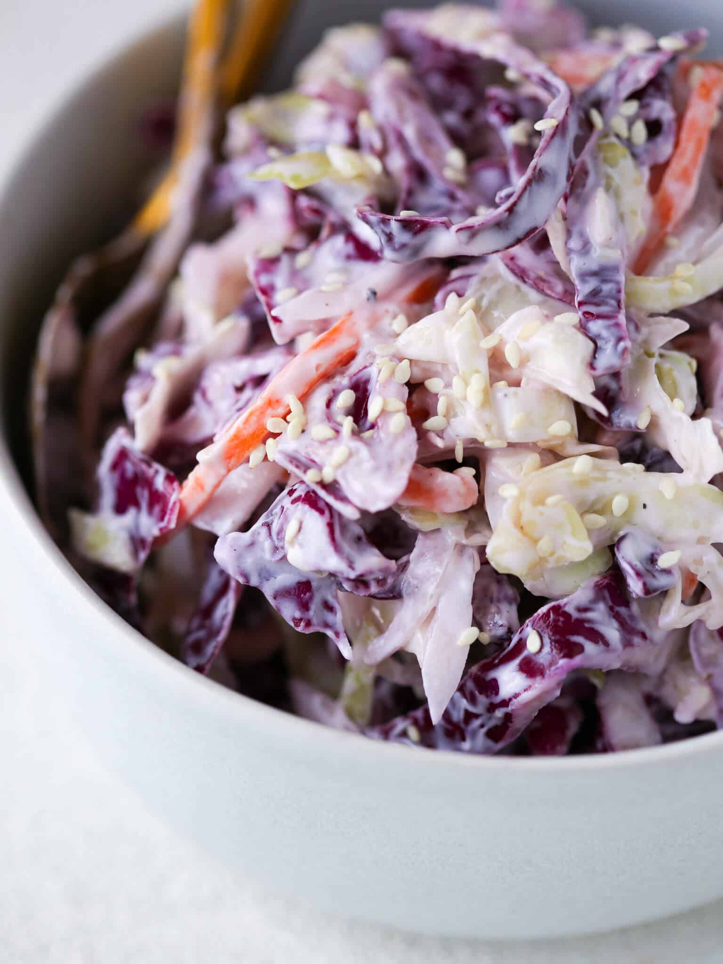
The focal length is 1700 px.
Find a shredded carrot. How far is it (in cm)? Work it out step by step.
Pixel: (286, 387)
Opposite edges: (169, 533), (437, 267)
Apparent size = √((437 - 169)² + (533 - 267)²) = 378 px
Real size ≈ 5.3 cm
Distance = focal length · real size / apparent size = 1700 · 5.3 / 378 = 23.8 cm
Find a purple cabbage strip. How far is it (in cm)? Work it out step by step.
Pixel: (528, 672)
Opposite edges: (411, 745), (634, 603)
Apparent size = √((634 - 411)² + (745 - 603)²) = 264 px
Real size ≈ 3.6 cm
Distance = focal length · real size / apparent size = 1700 · 3.6 / 264 = 23.2 cm
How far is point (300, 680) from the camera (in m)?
0.263
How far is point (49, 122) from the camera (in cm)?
31.4
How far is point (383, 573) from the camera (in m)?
0.229
